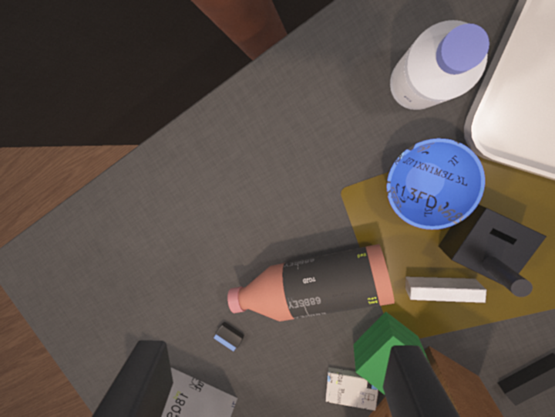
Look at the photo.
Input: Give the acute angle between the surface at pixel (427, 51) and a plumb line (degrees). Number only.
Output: 34
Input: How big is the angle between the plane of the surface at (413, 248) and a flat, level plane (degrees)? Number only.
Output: 0
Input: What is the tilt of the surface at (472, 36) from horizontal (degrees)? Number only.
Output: 0
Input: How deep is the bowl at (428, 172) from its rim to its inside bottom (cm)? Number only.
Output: 3.5
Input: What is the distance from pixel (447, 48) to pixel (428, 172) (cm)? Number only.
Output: 15.3
